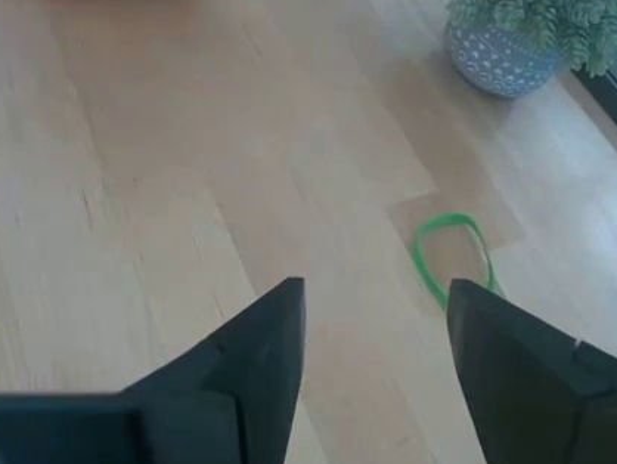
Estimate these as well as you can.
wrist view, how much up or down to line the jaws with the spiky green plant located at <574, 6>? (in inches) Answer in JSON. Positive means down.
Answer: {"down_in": -3.2}
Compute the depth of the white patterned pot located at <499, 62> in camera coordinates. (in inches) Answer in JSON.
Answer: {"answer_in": 13.6}
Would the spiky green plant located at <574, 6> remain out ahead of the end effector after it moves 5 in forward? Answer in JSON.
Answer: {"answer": true}
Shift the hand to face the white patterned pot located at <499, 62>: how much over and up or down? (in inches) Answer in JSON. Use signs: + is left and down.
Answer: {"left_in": -4.2, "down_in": -1.9}
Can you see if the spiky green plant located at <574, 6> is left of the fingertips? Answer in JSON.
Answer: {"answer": false}
